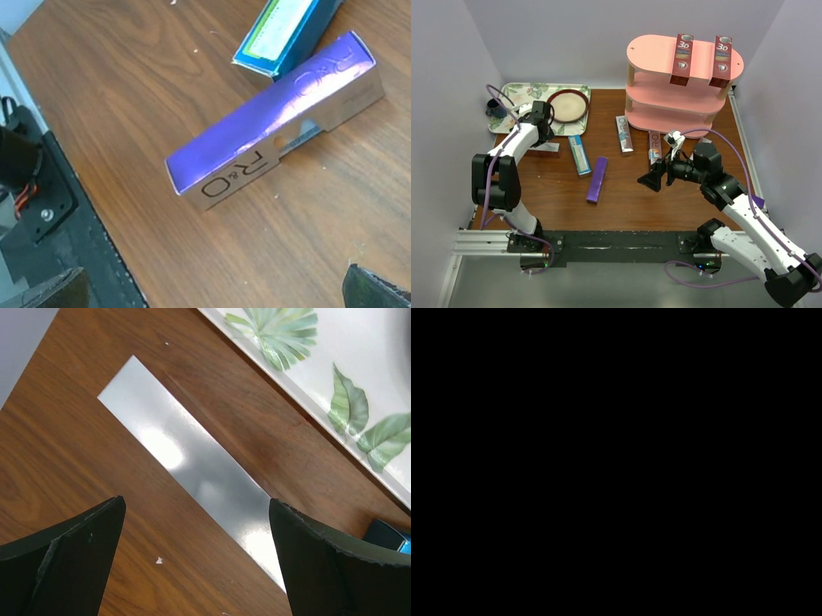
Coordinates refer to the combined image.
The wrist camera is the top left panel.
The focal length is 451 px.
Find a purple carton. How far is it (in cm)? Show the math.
Position in the image: (273, 125)
Endpoints: (174, 191), (374, 58)
Size in pixels = sqrt((374 - 174)^2 + (191 - 58)^2) = 240 px
Real size: about 18.7 cm
Distance = focal length * real size / size in pixels = 451 * 18.7 / 240 = 35.1 cm
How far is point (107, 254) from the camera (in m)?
0.457
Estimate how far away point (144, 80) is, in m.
0.510
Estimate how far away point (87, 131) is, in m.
0.530
